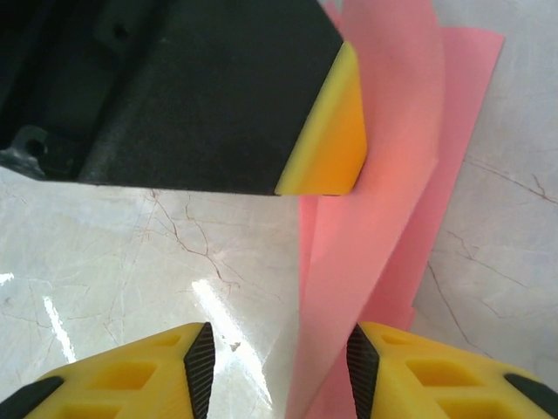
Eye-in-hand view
The estimated depth of the paper at (392, 209) from the camera is 4 inches.
distance from pixel (255, 344) to the paper at (392, 209) is roughly 3 inches
Of the pair pixel (255, 344) and pixel (341, 37), the one farther out is pixel (255, 344).
The photo places pixel (321, 300) at a depth of 4 inches.
Given pixel (418, 265) and pixel (445, 370), the farther one from the lens is pixel (418, 265).
Between pixel (239, 345) and pixel (468, 394), the one lying at greater depth is pixel (239, 345).
A string stretched from pixel (341, 37) to pixel (239, 345) would measure 4 inches.
